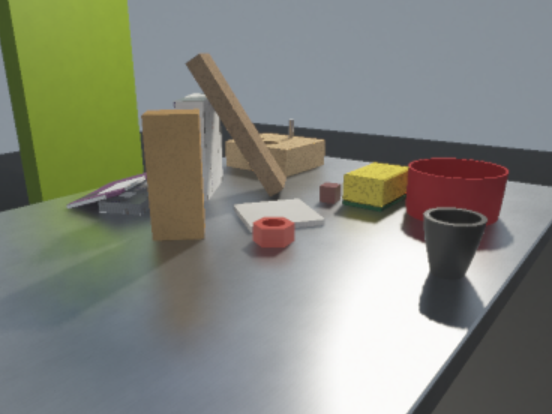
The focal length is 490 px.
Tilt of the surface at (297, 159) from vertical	0°
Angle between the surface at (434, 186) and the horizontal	89°
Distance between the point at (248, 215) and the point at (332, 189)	12.8 cm
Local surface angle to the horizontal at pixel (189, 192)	90°
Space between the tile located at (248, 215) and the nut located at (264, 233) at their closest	1.0 cm
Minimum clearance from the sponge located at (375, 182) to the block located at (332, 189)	0.9 cm
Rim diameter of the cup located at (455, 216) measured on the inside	4.2 cm
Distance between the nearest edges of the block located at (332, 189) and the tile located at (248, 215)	2.9 cm
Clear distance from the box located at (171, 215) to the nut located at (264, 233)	5.2 cm
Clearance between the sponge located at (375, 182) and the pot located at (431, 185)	1.4 cm
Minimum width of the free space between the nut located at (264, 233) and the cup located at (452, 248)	13.2 cm
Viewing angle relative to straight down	73°
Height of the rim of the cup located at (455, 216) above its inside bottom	4.8 cm
